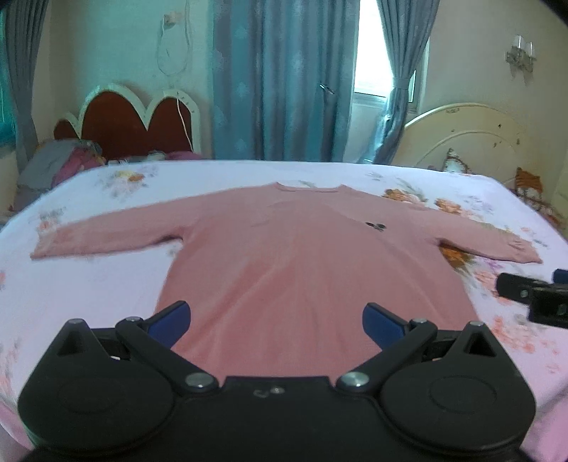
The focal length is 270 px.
* **depth excess of point 114,117 over point 80,176:** 28.2 inches
* **the pink long-sleeved sweater located at 302,256 z distance from camera:** 16.9 inches
* **point 347,324 camera distance:** 12.4 inches
* **point 354,139 z-depth:** 62.1 inches
* **proximity winner point 329,53 vs point 191,225:** point 191,225
* **measured distance point 329,53 to the pink long-sleeved sweater located at 302,256:** 54.6 inches
* **point 326,333 distance from lens:** 12.0 inches
